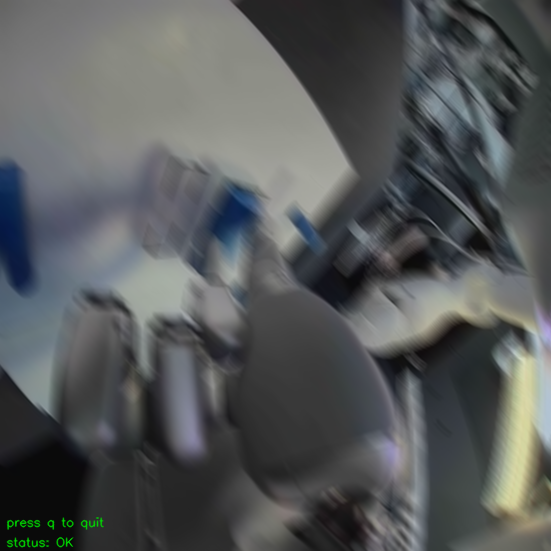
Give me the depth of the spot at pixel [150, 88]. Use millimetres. Approximately 64 mm
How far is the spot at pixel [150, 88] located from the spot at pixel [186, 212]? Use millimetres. Approximately 62 mm
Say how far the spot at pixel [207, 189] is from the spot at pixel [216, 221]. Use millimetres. Approximately 19 mm
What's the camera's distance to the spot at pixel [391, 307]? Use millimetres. Approximately 333 mm
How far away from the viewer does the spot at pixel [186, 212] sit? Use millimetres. Approximately 115 mm
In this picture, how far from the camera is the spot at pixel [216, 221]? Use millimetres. Approximately 127 mm
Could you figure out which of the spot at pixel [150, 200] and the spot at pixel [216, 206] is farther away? The spot at pixel [216, 206]
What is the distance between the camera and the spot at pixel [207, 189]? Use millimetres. Approximately 113 mm
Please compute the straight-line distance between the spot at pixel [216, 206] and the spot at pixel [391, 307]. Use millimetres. Approximately 333 mm
